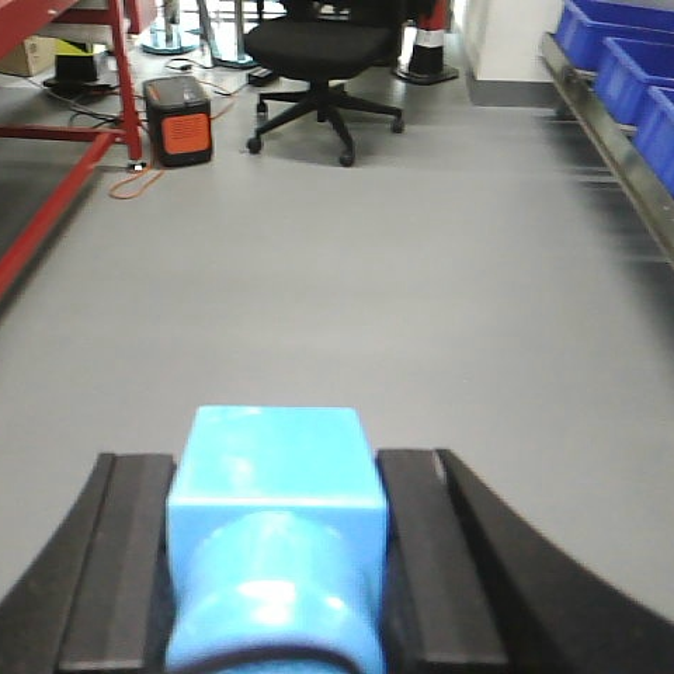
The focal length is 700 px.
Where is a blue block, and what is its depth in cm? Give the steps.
Location: (277, 506)
Edges: (168, 537), (385, 541)
Apparent size = sqrt((385 - 168)^2 + (541 - 537)^2) = 217 px
Actual size: about 3.0 cm
Depth = focal length * actual size / apparent size = 700 * 3.0 / 217 = 9.7 cm
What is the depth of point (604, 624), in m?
0.070
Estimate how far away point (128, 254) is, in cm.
215.3
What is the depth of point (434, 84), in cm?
317.2
